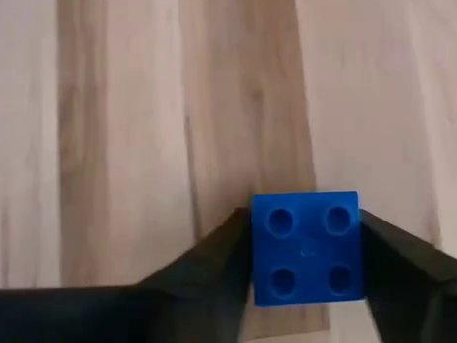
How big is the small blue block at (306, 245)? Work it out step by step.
True span ≈ 2.9 cm
Opposite edges: (304, 193), (309, 302)
Apparent span = √((309 − 304)² + (302 − 193)²) = 109 px
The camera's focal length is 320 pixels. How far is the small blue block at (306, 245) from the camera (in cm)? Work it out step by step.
Distance from the camera = focal length × true span ÷ apparent span = 320 × 2.9 ÷ 109 = 8.5 cm
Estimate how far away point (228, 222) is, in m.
0.09
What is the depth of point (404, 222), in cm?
11.1
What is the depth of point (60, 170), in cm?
10.4
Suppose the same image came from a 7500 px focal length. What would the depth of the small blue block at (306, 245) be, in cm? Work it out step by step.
Distance from the camera = focal length × true span ÷ apparent span = 7500 × 2.9 ÷ 109 = 199.5 cm
